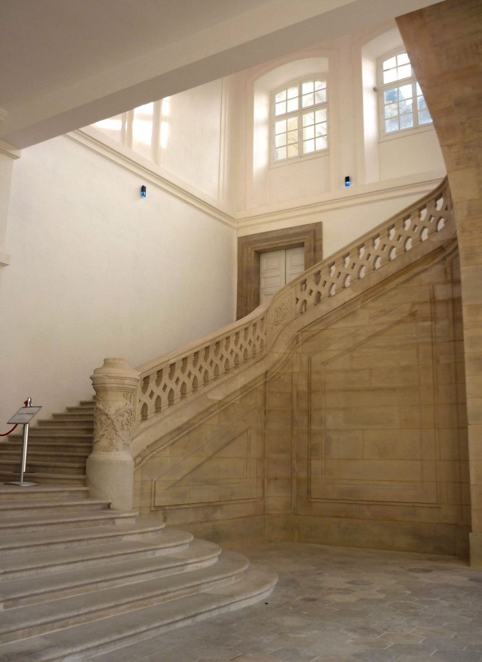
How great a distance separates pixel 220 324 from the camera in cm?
1400

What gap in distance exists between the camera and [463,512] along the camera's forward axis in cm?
817

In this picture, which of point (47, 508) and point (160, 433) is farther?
point (160, 433)

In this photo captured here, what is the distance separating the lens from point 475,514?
24.7 ft

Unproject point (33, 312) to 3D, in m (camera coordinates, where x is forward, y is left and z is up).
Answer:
(9.48, 3.18, 0.28)

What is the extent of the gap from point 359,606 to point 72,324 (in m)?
6.69

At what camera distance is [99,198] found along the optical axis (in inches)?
432

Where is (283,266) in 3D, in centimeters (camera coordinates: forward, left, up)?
(1448, -99, 151)

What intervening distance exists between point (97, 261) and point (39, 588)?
7.28m

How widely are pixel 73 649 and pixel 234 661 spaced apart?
95 centimetres

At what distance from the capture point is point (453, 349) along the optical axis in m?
8.62

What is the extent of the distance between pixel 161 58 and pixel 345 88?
7943 mm

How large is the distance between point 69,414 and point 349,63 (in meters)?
10.0

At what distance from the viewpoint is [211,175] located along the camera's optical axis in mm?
14336

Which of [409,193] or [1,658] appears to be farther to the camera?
[409,193]

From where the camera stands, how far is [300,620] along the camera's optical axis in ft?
15.4

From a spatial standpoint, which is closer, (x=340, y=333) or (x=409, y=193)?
(x=340, y=333)

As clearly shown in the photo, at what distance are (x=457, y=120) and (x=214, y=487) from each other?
5612 mm

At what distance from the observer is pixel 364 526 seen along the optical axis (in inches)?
346

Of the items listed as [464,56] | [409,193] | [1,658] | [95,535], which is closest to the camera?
[1,658]

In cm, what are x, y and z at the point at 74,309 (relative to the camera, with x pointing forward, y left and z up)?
(1023, 275, 36)

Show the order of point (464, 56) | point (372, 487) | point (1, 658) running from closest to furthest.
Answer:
point (1, 658) → point (464, 56) → point (372, 487)

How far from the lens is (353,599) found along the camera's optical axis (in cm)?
545
